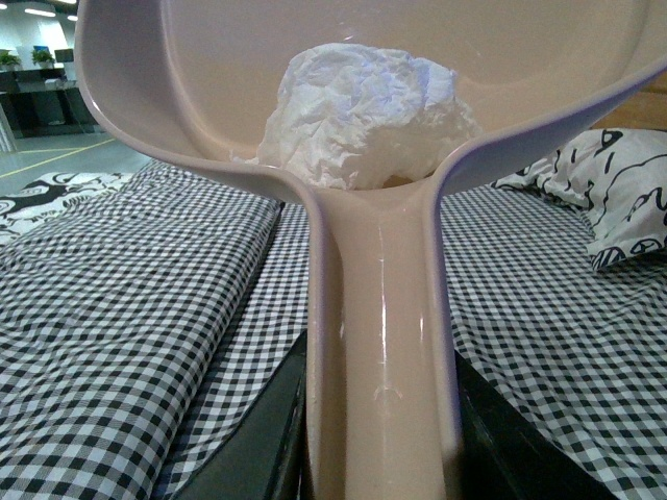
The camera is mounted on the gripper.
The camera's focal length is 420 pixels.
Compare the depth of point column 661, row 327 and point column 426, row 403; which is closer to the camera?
Point column 426, row 403
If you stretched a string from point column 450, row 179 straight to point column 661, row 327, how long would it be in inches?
Approx. 26.0 in
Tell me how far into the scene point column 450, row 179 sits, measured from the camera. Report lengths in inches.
Approx. 3.7 in
